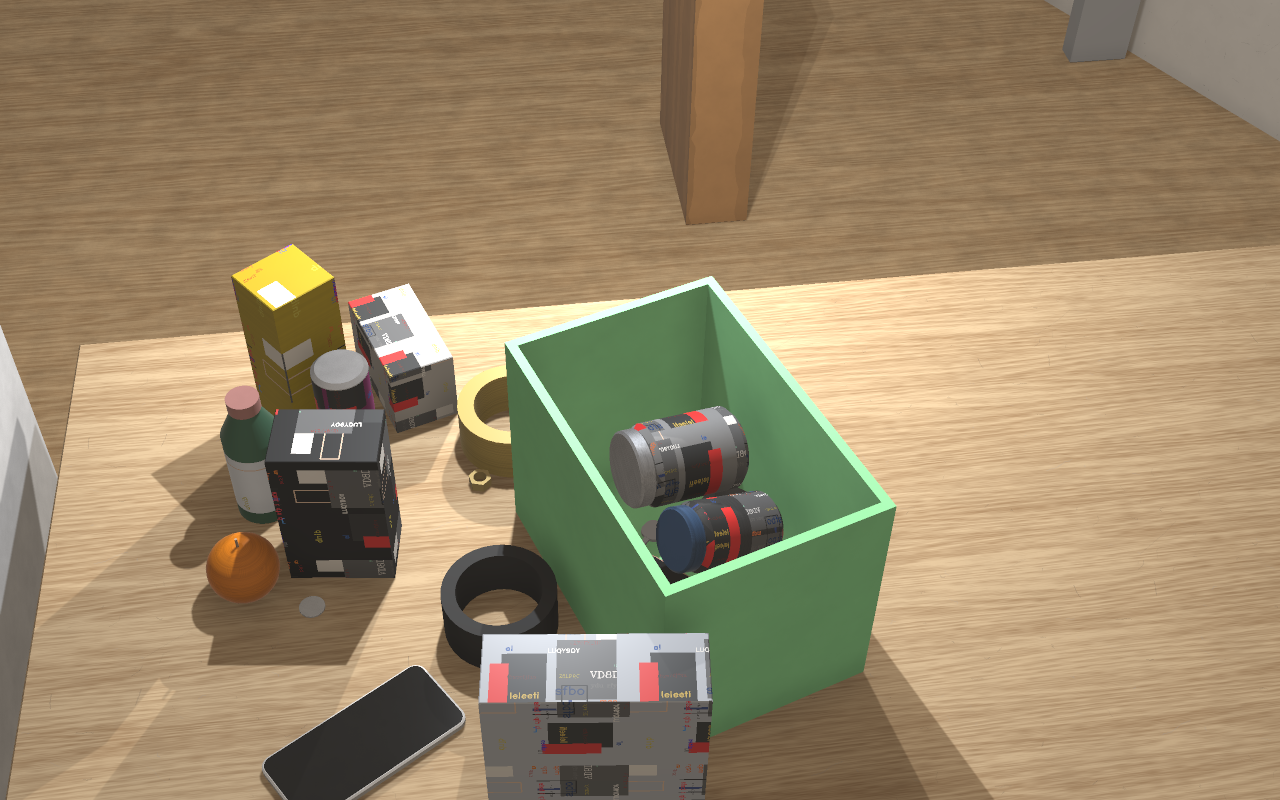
If you stretched a string from the jar at 679,457 straight to the coin at 312,606, how long would it be? Use meters. approximately 0.36 meters
The jar at 679,457 — depth? Use meters. approximately 1.31 meters
Guess how far point 1099,295 is from the lens. Use meters. approximately 1.71 meters
Could you estimate how far the coin at 312,606 is from the camera? Use meters. approximately 1.39 meters
quick q: point 201,61 farther from cam than the box at 287,325? Return a boolean. true
How far is point 513,565 located from point 577,611? Use meters. approximately 0.07 meters
